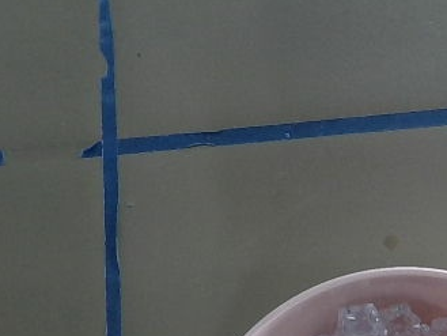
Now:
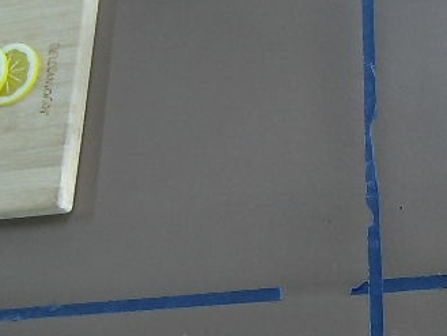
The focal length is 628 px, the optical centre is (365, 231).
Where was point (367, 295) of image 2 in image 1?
[100, 158]
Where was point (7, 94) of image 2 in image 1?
out of view
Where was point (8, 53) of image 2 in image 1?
out of view
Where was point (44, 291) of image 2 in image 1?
out of view
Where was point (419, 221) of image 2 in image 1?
[159, 70]
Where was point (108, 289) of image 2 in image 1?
out of view
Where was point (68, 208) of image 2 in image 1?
out of view
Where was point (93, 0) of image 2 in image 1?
out of view
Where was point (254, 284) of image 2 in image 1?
out of view
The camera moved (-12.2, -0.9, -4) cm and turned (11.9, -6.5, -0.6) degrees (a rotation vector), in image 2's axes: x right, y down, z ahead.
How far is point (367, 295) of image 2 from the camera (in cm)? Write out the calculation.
In image 1: (100, 158)
Lens distortion: small
Without the rotation = (100, 158) rotated by (-11.9, 6.5, 0.6) degrees = (181, 287)
Shift in x = 181 - 367 = -186 px
Pixels from centre = 181 - 365 = -184 px
Depth = (focal length * move right - pixels from centre * move ahead) / shift = (628 * (-12.2) - (-184) * (-4)) / (-186) = (-7661.6 - 736) / (-186) = -8397.6 / (-186) = 45.1 cm
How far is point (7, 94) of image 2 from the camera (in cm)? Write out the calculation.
In image 1: out of view, so can't triangulate
Depth by eye ~ 55.2 cm
